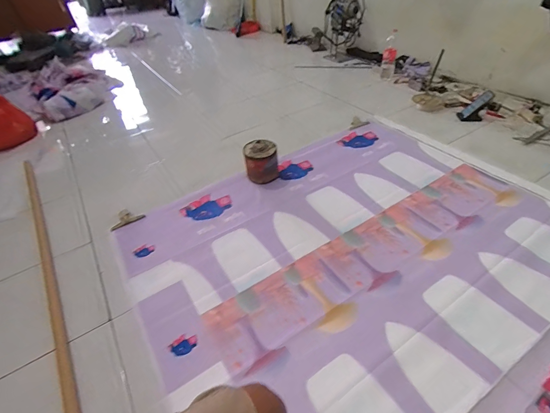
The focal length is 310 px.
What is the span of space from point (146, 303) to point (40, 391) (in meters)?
0.324

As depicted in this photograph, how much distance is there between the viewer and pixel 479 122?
164.5 cm

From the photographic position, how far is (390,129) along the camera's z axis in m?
1.653

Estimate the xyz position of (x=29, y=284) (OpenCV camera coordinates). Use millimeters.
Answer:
(-861, 273, 1077)

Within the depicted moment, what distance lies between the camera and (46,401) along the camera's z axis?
804 mm

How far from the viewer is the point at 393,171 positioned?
141.1cm

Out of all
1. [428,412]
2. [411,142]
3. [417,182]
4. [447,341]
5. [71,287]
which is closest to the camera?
[428,412]

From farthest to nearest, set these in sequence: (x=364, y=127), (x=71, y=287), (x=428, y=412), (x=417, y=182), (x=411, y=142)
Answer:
(x=364, y=127) → (x=411, y=142) → (x=417, y=182) → (x=71, y=287) → (x=428, y=412)

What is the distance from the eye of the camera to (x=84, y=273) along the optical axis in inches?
42.46

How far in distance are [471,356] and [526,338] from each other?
156 millimetres

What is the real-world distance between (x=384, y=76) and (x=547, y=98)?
3.006 feet

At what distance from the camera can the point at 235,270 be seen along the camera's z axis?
1033mm

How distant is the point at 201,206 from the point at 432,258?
0.897 meters

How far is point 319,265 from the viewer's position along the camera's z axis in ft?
3.396

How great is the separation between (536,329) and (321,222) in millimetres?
692

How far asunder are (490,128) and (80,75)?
2.327 meters

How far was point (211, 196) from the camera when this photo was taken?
132.8cm

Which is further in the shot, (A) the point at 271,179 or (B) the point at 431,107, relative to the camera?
(B) the point at 431,107

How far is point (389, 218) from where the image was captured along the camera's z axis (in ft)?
3.827

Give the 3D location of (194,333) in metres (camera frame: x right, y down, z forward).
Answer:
(-0.231, 0.363, 0.881)

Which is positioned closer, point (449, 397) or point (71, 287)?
point (449, 397)

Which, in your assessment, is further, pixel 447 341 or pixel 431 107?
pixel 431 107

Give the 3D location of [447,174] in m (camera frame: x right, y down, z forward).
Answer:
(0.754, -0.139, 1.339)
